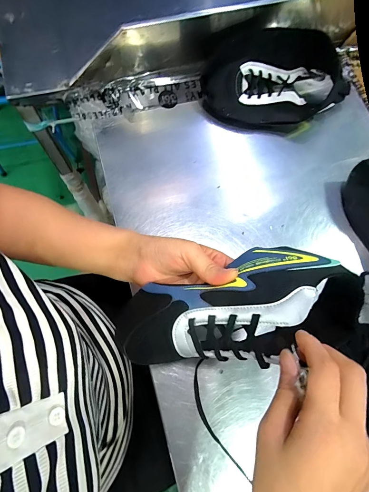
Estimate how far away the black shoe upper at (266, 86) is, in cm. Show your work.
Edges: (200, 85), (350, 85)
Real span ≈ 25.9 cm
Span in pixels = 350 - 200 = 150 px
Focal length ≈ 280 px
Distance = focal length · real span / span in pixels = 280 · 25.9 / 150 = 48.3 cm
